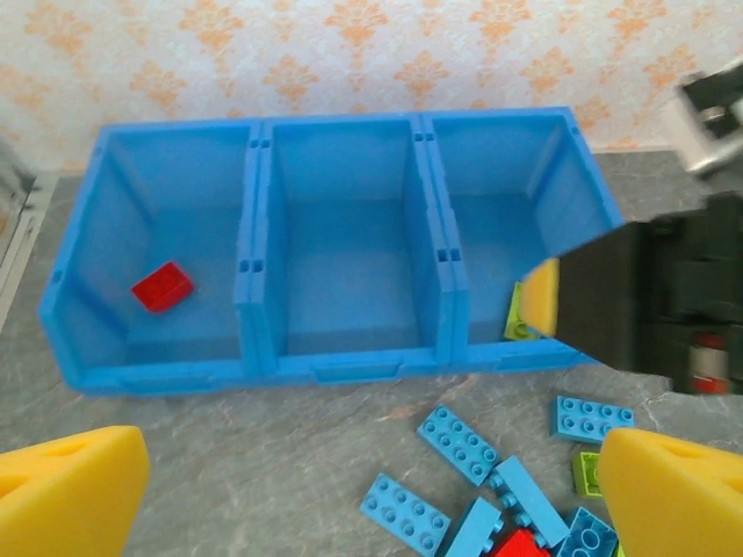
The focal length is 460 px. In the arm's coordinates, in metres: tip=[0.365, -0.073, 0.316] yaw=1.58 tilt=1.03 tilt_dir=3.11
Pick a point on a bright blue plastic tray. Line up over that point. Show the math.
Bright blue plastic tray: at (352, 248)
Spot straight below the gripper: (352, 539)
Gap right in the picture ≈ -0.005 m
Gap up in the picture ≈ 0.272 m
Picture right, in the arm's axes = (cos(yaw), sin(yaw)) = (cos(1.58), sin(1.58)) = (-0.009, 1.000)
Picture up, in the arm's axes = (-sin(yaw), cos(yaw)) = (-1.000, -0.009)
Move = gap right × picture right + gap up × picture up = -0.005 × (-0.009, 1.000) + 0.272 × (-1.000, -0.009) = (-0.272, -0.007) m
Goal = tip + move = (0.365, -0.073) + (-0.272, -0.007) = (0.093, -0.080) m
Distance to move = √((-0.272)² + (-0.007)²) = 0.272 m
Lined up before moving (within 0.02 m)? 0.272 ≥ 0.02, so no
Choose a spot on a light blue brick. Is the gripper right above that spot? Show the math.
Light blue brick: at (449, 435)
Spot straight below the gripper: (352, 539)
Gap right in the picture ≈ 0.079 m
Gap up in the picture ≈ 0.074 m
Picture right, in the arm's axes = (cos(yaw), sin(yaw)) = (cos(1.58), sin(1.58)) = (-0.009, 1.000)
Picture up, in the arm's axes = (-sin(yaw), cos(yaw)) = (-1.000, -0.009)
Move = gap right × picture right + gap up × picture up = 0.079 × (-0.009, 1.000) + 0.074 × (-1.000, -0.009) = (-0.075, 0.078) m
Goal = tip + move = (0.365, -0.073) + (-0.075, 0.078) = (0.290, 0.005) m
Distance to move = √((-0.075)² + 0.078²) = 0.108 m
Lined up (within 0.02 m)? 0.108 ≥ 0.02, so no
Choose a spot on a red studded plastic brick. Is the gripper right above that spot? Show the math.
Red studded plastic brick: at (168, 284)
Spot straight below the gripper: (352, 539)
Gap right in the picture ≈ -0.183 m
Gap up in the picture ≈ 0.215 m
Picture right, in the arm's axes = (cos(yaw), sin(yaw)) = (cos(1.58), sin(1.58)) = (-0.009, 1.000)
Picture up, in the arm's axes = (-sin(yaw), cos(yaw)) = (-1.000, -0.009)
Move = gap right × picture right + gap up × picture up = -0.183 × (-0.009, 1.000) + 0.215 × (-1.000, -0.009) = (-0.213, -0.185) m
Goal = tip + move = (0.365, -0.073) + (-0.213, -0.185) = (0.152, -0.258) m
Distance to move = √((-0.213)² + (-0.185)²) = 0.282 m
Lined up (within 0.02 m)? 0.282 ≥ 0.02, so no
